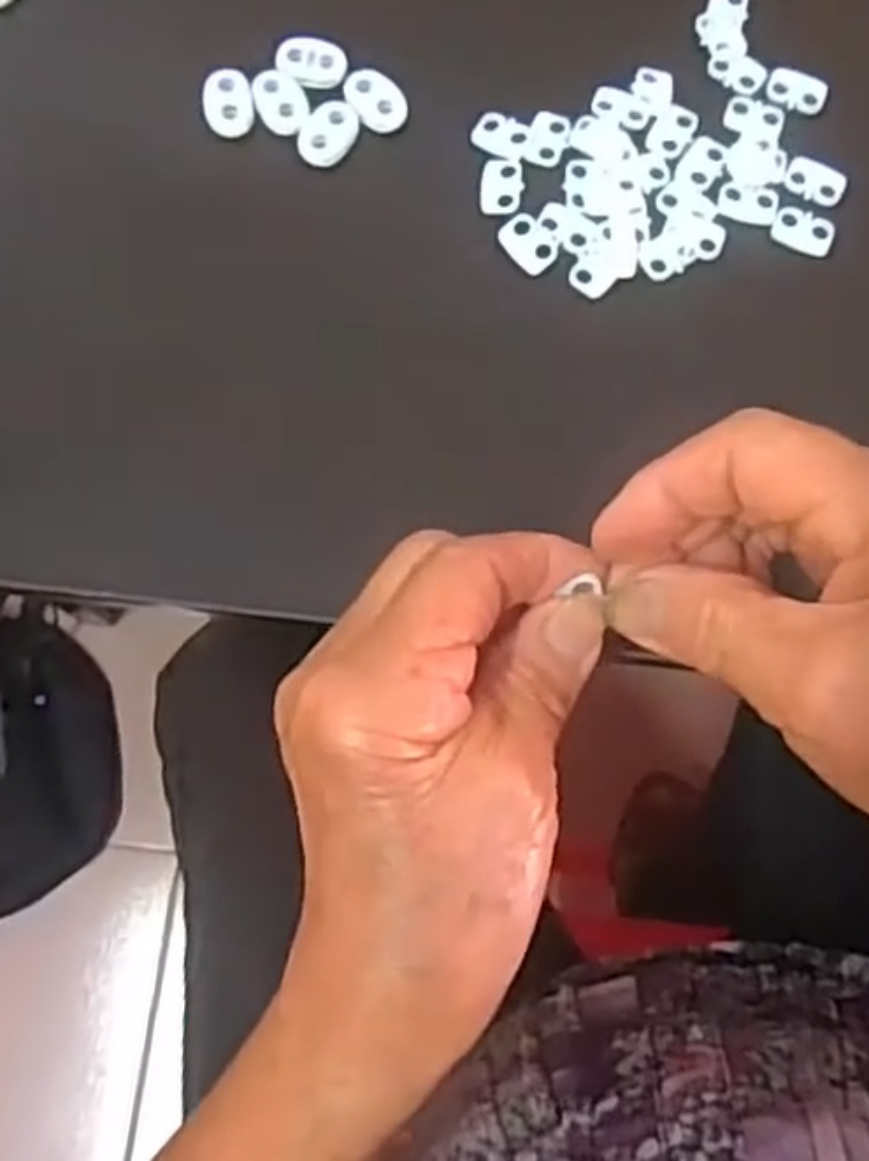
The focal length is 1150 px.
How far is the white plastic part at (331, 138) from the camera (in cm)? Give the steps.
Edge pixels: (328, 100), (328, 169)
Actual span ≈ 2.1 cm
Apparent span = 169 - 100 = 69 px
Distance = focal length × actual span / apparent span = 1150 × 2.1 / 69 = 35.0 cm
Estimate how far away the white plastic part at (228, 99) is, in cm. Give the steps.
Edge pixels: (227, 68), (227, 139)
Actual span ≈ 2.3 cm
Apparent span = 139 - 68 = 71 px
Distance = focal length × actual span / apparent span = 1150 × 2.3 / 71 = 37.3 cm
